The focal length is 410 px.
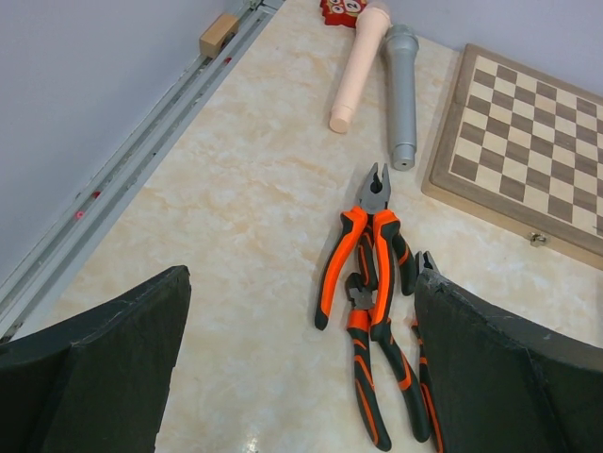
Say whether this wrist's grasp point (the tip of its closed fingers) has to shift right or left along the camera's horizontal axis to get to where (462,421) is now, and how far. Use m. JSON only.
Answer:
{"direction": "right", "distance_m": 0.043}

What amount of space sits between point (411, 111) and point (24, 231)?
45.6 centimetres

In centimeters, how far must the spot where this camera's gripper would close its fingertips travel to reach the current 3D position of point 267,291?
25.5

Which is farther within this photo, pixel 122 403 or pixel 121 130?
pixel 121 130

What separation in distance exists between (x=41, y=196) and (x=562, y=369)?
0.461m

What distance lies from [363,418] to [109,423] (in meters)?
0.304

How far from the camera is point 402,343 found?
39.5 centimetres

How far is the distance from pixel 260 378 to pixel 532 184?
0.391 m

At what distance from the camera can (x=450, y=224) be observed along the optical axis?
18.63 inches

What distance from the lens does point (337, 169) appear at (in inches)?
19.02

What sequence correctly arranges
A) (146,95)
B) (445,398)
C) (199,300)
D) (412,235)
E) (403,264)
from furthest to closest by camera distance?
(146,95) → (412,235) → (403,264) → (199,300) → (445,398)

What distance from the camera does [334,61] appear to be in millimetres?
573

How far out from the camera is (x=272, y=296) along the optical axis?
1.299 feet

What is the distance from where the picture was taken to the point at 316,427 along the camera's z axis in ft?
1.138

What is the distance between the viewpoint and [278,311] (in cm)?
38.9

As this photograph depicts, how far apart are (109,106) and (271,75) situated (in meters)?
0.206

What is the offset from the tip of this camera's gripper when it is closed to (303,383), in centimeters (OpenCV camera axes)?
(0.3, 12.1, 21.3)

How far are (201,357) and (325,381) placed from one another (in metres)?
0.113

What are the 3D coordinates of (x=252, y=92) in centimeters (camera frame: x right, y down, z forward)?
(-6.2, -17.0, 51.9)

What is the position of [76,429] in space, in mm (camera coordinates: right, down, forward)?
(-42, 38, 75)

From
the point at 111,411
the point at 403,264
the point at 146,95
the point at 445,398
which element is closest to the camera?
the point at 111,411

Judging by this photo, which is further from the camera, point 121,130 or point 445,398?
point 121,130

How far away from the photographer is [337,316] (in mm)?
397

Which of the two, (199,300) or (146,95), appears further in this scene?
(146,95)

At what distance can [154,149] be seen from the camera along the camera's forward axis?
490 mm

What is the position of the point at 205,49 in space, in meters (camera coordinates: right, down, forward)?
(-0.139, -0.256, 0.587)

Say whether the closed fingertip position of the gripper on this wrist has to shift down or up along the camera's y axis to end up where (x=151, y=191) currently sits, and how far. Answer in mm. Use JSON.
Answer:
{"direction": "up", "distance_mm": 57}
